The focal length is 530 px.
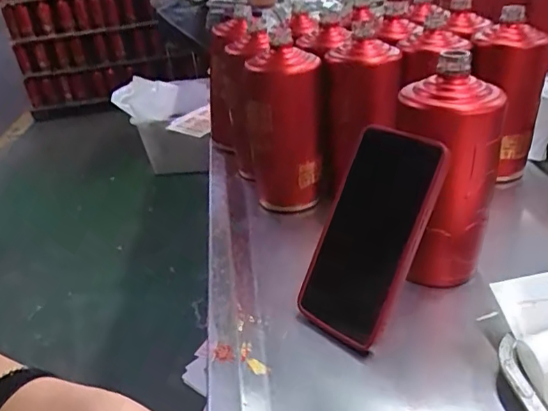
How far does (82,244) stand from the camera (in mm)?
2004

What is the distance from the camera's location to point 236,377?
402 mm

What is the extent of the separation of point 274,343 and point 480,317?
0.170m

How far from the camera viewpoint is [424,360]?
0.396 metres

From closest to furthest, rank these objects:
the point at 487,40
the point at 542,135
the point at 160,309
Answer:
1. the point at 487,40
2. the point at 542,135
3. the point at 160,309

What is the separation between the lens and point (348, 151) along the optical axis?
0.638 meters

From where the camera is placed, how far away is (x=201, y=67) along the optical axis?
234.2 centimetres

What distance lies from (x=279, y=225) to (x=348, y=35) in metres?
0.226

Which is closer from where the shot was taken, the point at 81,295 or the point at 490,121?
the point at 490,121

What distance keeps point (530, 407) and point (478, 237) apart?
0.155 m

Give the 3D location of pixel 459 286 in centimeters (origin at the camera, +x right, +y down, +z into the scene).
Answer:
(16.8, 7.3, 47.5)

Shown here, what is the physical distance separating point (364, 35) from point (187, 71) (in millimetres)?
2000

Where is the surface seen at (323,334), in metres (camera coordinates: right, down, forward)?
(0.040, 0.104, 0.426)

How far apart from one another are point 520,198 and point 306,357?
1.168 feet

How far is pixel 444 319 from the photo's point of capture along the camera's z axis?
0.432 metres

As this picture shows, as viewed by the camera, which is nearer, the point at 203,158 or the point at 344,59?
the point at 344,59

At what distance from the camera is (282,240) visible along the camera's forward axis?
56.4 centimetres

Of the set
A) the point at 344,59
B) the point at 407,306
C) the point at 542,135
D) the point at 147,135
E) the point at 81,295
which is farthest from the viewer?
the point at 147,135

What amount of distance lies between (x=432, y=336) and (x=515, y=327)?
0.200 ft

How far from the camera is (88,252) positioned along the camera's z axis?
1977mm

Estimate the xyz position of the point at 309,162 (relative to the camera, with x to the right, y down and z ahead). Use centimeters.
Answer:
(4.0, -4.7, 58.3)

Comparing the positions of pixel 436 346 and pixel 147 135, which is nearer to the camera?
pixel 436 346

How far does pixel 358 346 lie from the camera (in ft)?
1.337
